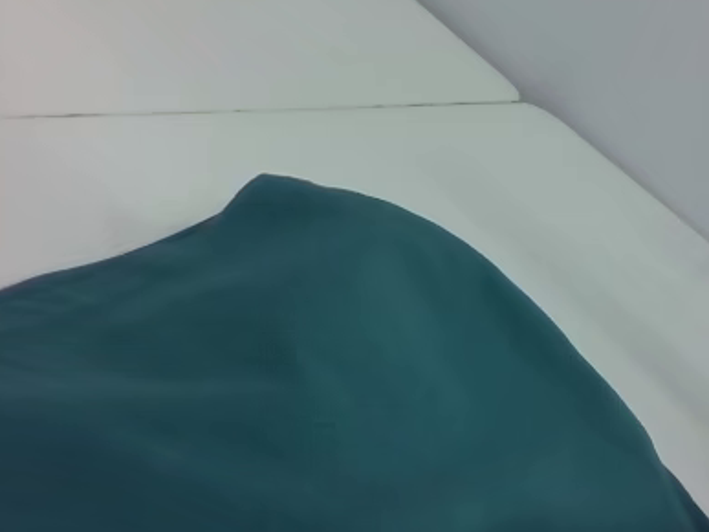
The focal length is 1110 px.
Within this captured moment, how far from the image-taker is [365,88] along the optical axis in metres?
0.67

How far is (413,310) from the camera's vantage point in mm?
354

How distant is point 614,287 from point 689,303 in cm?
7.0

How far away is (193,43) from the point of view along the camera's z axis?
0.59m

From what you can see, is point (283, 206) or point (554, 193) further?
point (554, 193)

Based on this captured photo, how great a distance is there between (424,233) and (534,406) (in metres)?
0.07

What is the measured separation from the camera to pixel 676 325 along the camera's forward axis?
25.10 inches

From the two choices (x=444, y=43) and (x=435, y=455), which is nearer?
(x=435, y=455)

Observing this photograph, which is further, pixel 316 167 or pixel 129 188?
pixel 316 167

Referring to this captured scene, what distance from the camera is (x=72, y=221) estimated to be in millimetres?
405

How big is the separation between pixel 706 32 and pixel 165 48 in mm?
398

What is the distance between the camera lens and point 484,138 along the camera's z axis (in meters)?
0.71

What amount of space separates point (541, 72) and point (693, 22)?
0.12 m

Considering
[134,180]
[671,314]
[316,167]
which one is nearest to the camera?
[134,180]

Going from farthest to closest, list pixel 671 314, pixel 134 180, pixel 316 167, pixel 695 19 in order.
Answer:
1. pixel 695 19
2. pixel 671 314
3. pixel 316 167
4. pixel 134 180

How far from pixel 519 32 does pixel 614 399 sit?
1.711 ft

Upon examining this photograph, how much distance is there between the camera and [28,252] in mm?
378

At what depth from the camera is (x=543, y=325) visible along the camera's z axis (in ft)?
1.26

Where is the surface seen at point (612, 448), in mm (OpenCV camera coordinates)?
(83, 59, 359)

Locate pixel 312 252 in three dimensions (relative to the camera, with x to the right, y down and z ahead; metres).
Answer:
(-0.014, -0.005, 0.369)

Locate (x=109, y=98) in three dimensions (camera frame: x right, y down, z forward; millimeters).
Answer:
(-108, -74, 492)

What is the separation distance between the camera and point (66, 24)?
0.53 meters

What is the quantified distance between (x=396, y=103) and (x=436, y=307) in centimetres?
33.9
